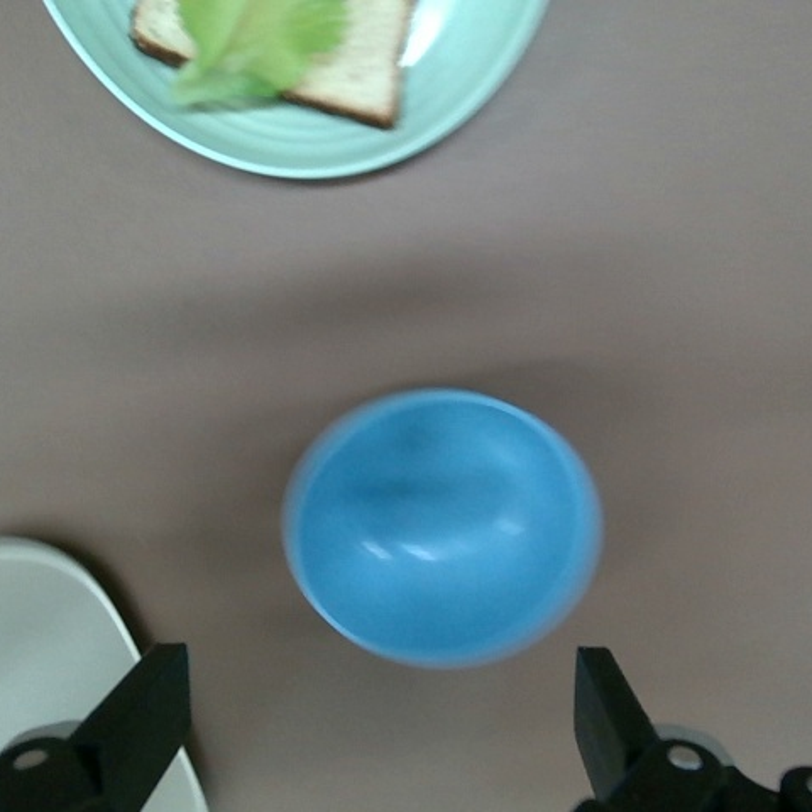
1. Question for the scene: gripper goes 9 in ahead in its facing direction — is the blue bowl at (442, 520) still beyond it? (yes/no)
no
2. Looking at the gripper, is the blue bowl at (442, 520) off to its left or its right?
right
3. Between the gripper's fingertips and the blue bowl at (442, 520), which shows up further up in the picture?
the blue bowl at (442, 520)
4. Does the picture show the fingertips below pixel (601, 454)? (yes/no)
yes
